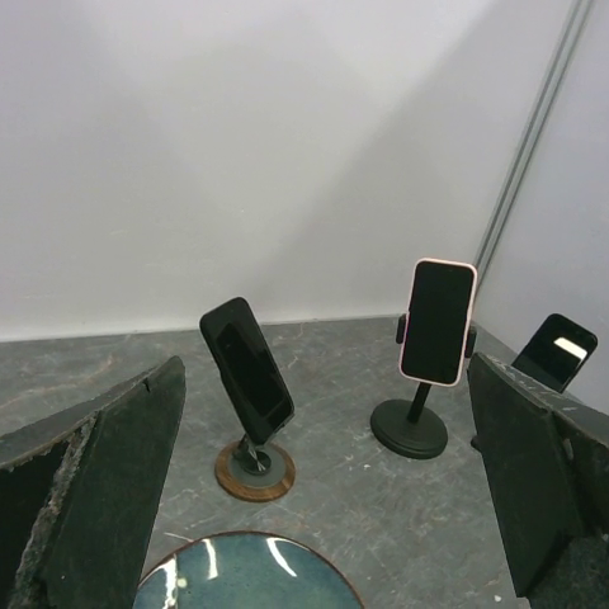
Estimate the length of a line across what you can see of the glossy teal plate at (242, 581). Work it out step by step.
Real size ≈ 16.6 cm
Edge pixels: (151, 570), (338, 570)
Size in the image = 338 - 151 = 187 px
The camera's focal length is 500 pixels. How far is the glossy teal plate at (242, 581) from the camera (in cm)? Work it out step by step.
Depth = focal length * real size / size in the image = 500 * 16.6 / 187 = 44.4 cm
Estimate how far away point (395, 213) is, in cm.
96.0
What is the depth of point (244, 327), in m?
0.540
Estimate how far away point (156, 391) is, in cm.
12.6
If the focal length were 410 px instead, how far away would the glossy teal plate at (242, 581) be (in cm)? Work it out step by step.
Depth = focal length * real size / size in the image = 410 * 16.6 / 187 = 36.4 cm
